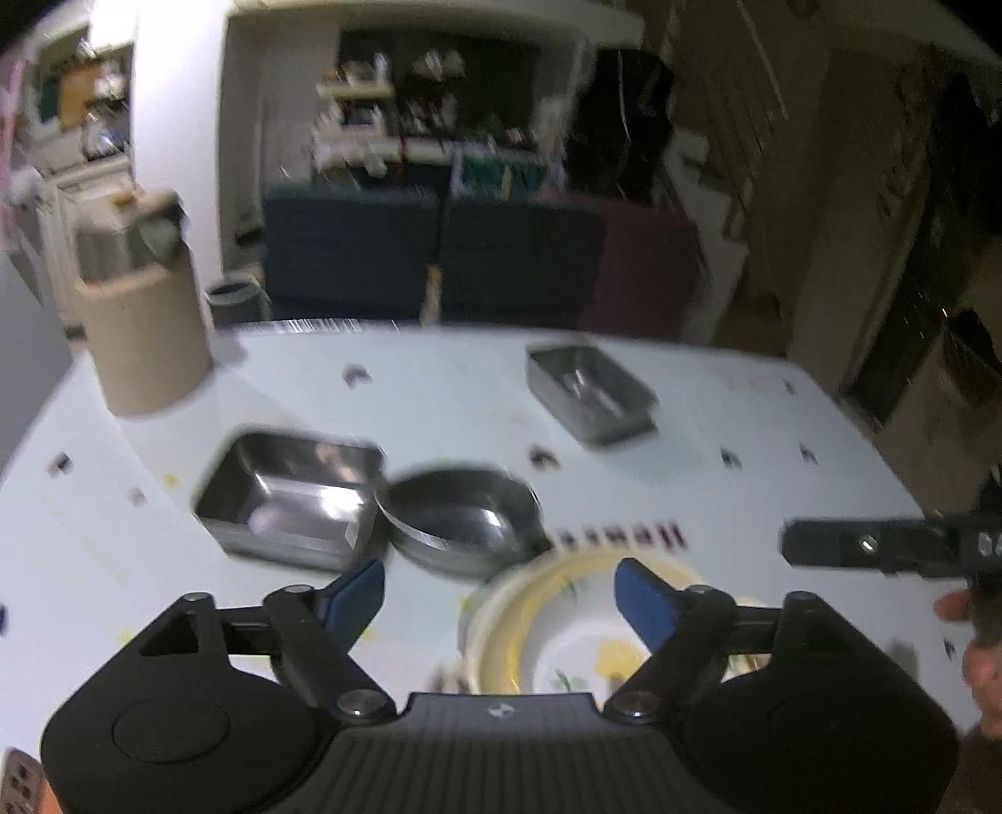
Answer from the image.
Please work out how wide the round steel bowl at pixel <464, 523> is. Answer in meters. 0.104 meters
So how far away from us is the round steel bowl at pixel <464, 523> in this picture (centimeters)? 35.3 centimeters
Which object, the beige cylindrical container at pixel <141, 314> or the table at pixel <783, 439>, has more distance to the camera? The table
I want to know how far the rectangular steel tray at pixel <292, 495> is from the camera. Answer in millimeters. 347 millimeters
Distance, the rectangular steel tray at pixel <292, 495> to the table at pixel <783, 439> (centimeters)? 57.0 centimeters
